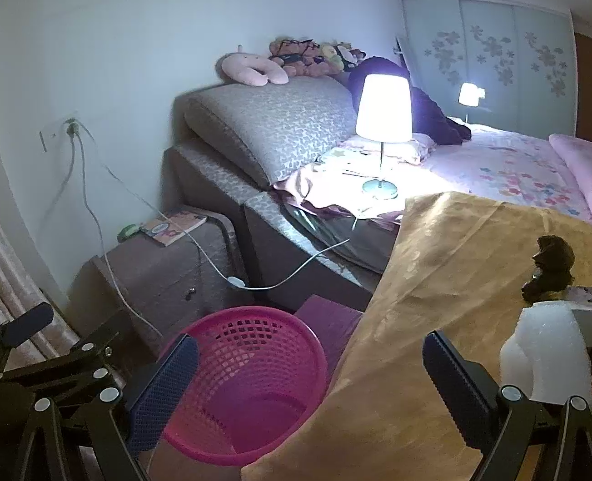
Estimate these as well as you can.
Input: Where along the depth axis is the basket, counting from the camera? Measure in millimetres. Roughly is fine.
Output: ~411 mm.
